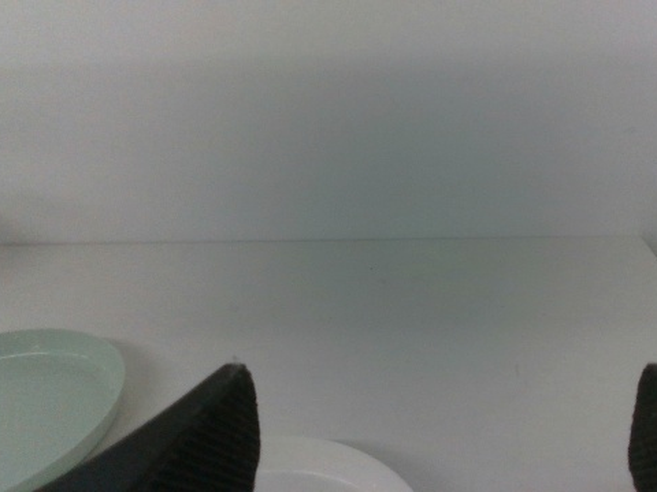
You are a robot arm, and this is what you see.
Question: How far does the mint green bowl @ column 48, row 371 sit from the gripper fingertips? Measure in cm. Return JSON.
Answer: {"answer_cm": 43.1}

